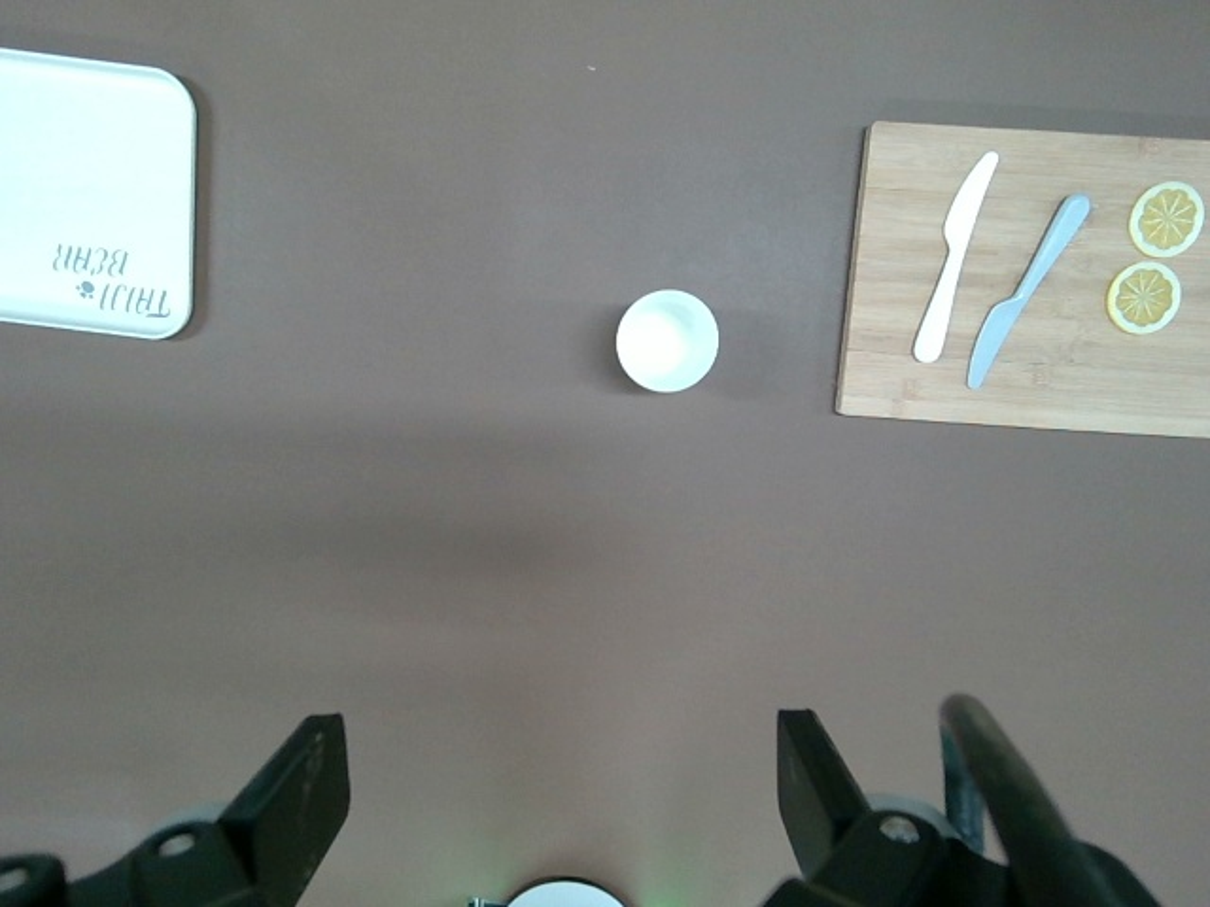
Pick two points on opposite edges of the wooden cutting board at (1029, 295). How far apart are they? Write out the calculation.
Actual span ≈ 23.8 cm
Edge pixels: (1022, 425), (1040, 132)
Span in pixels = √((1040 − 1022)² + (425 − 132)²) = 294 px
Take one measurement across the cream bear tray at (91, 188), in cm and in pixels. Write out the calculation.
Actual span ≈ 22.3 cm
Edge pixels: (99, 61), (99, 333)
Span in pixels = 333 − 61 = 272 px
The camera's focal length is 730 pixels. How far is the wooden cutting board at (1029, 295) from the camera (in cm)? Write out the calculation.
Distance = focal length × actual span / span in pixels = 730 × 23.8 / 294 = 59.1 cm
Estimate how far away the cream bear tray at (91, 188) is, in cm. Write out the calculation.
Distance = focal length × actual span / span in pixels = 730 × 22.3 / 272 = 59.8 cm
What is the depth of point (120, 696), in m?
0.699
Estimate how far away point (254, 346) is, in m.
0.639
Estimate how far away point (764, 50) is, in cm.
59.0
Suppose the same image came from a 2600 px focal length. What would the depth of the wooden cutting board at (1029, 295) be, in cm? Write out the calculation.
Distance = focal length × actual span / span in pixels = 2600 × 23.8 / 294 = 210.5 cm
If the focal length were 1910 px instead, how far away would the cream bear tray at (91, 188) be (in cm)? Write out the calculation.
Distance = focal length × actual span / span in pixels = 1910 × 22.3 / 272 = 156.6 cm
